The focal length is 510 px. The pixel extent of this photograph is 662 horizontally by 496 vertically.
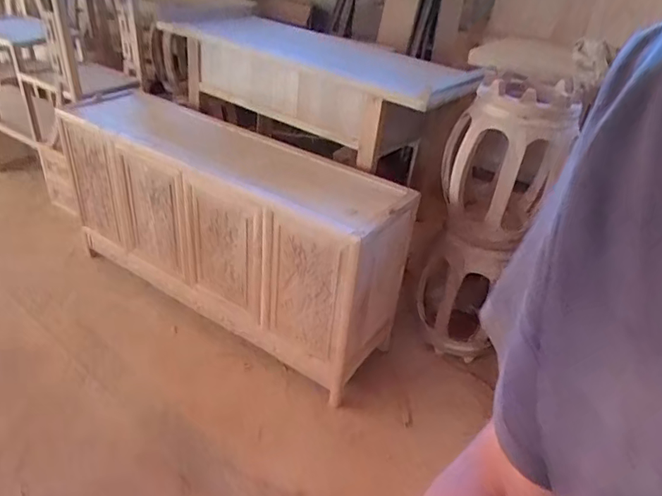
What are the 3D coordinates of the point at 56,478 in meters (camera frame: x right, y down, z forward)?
(-0.715, 0.602, 1.330)

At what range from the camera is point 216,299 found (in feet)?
5.504

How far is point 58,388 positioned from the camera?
1561 millimetres

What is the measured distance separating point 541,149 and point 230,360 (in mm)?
1185

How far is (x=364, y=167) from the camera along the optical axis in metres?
1.577

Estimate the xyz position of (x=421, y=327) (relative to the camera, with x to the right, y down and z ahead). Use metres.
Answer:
(0.319, 0.283, 1.801)

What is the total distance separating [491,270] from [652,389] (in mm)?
1408

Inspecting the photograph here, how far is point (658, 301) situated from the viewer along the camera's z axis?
21.0cm

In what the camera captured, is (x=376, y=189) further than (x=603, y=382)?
Yes

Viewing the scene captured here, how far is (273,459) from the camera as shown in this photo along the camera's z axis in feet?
4.672

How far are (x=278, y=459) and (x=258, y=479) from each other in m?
0.074

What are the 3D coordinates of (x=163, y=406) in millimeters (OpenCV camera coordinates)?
(-519, 494, 1583)

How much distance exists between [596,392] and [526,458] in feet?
0.228

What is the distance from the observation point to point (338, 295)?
1.352 meters

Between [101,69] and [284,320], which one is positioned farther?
[101,69]

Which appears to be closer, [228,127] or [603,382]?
[603,382]

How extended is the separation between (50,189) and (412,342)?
1599 millimetres

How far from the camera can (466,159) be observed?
1424mm

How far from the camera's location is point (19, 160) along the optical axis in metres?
2.377

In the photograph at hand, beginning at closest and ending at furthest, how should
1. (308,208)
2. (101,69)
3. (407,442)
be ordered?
(308,208) → (407,442) → (101,69)

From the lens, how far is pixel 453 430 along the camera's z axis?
1664mm

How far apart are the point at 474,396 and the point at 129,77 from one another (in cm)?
173.2

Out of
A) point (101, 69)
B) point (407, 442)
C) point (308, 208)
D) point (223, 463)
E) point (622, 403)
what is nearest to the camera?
point (622, 403)
